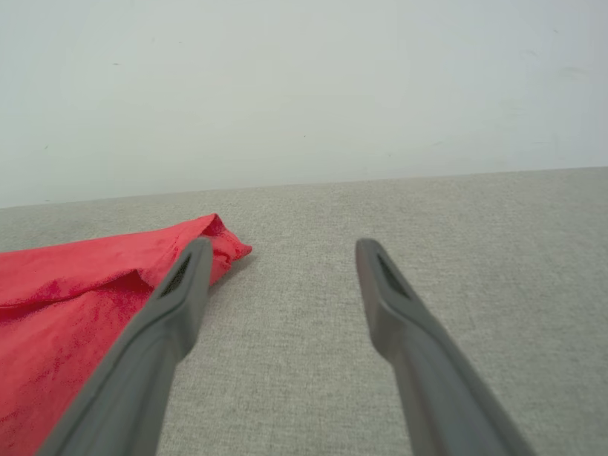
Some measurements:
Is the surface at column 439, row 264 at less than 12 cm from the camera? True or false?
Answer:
false
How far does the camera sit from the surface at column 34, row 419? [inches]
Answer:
6.5 in, roughly.
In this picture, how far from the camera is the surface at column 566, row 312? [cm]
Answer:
Maybe 22.4 cm.
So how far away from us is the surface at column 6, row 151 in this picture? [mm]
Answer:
About 663 mm.
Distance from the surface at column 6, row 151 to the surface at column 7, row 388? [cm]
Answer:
About 70.5 cm.
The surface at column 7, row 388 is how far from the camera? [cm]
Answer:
The depth is 16.4 cm.
